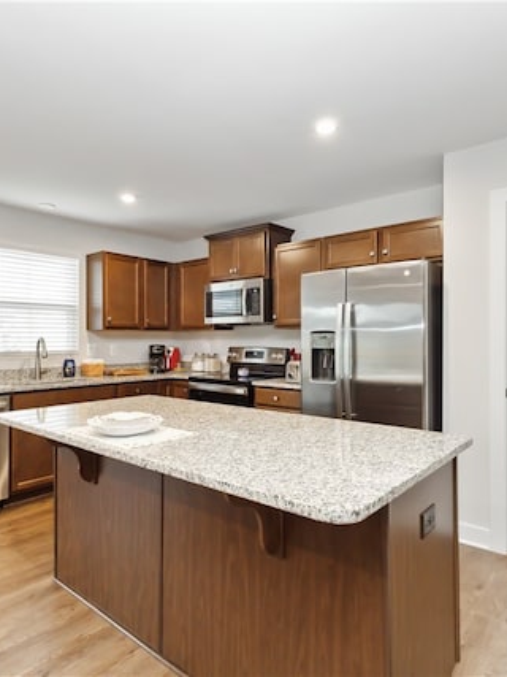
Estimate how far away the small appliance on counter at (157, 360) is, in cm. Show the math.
Opposite edges: (158, 343), (158, 373)
Actual size ~ 34.3 cm
Apparent size = 373 - 343 = 30 px
Focal length ~ 470 px
Depth = focal length * actual size / apparent size = 470 * 34.3 / 30 = 537.4 cm
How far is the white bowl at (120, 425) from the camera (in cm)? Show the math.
Opposite edges: (87, 424), (161, 424)
Actual size ~ 29.2 cm
Apparent size = 161 - 87 = 74 px
Depth = focal length * actual size / apparent size = 470 * 29.2 / 74 = 185.5 cm
